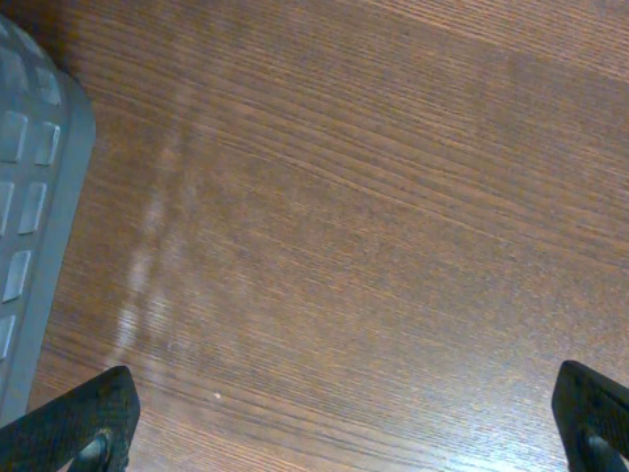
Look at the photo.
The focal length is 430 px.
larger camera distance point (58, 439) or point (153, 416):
point (153, 416)
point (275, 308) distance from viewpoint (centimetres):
26.6
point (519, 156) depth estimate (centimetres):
23.7
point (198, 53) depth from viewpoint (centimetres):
26.3
